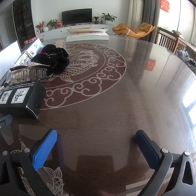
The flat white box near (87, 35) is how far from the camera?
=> About 37.0 centimeters
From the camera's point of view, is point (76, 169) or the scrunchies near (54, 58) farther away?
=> The scrunchies near (54, 58)
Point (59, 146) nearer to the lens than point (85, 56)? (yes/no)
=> Yes
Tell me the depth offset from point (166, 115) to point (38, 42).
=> About 8.2 centimeters
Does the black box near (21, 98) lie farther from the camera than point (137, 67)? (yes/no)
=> No
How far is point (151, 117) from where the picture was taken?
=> About 12.8 centimeters
